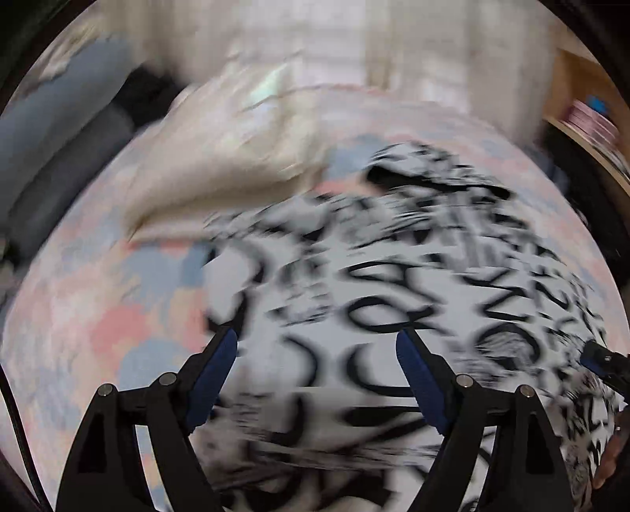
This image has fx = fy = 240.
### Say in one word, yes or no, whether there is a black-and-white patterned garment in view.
Yes

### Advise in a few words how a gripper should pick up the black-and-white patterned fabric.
Pinch a fold or edge, then lift gently

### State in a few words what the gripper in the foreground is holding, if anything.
Nothing; its jaws are open

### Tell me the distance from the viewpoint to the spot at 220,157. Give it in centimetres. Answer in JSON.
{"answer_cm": 23.3}

